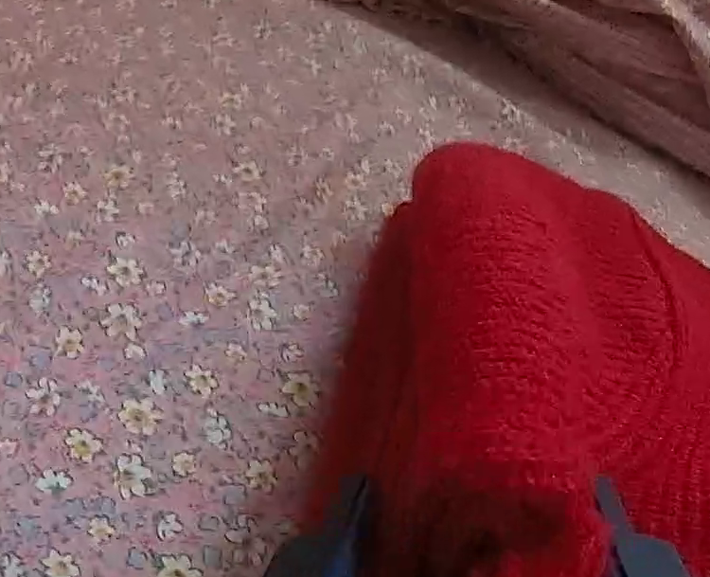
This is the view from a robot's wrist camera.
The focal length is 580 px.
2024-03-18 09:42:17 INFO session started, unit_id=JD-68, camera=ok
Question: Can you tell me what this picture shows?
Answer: A close-up of a folded red cloth between the dark tips of a gripper, on a pink floral fabric with more bunched-up fabric in the top right corner.

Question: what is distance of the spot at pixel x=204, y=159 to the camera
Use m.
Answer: 0.223

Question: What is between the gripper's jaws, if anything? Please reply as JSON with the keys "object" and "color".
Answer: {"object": "folded cloth", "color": "red"}

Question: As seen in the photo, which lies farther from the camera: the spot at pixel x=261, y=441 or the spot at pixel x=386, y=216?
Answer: spot at pixel x=386, y=216

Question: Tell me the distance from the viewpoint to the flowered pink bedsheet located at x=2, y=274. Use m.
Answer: 0.164

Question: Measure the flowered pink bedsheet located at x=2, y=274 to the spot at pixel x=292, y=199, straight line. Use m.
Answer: 0.113

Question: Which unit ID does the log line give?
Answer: The unit ID in the log line is JD-68.

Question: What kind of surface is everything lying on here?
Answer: It is a pinkish fabric, like a bed sheet, printed with small white and yellow flowers.

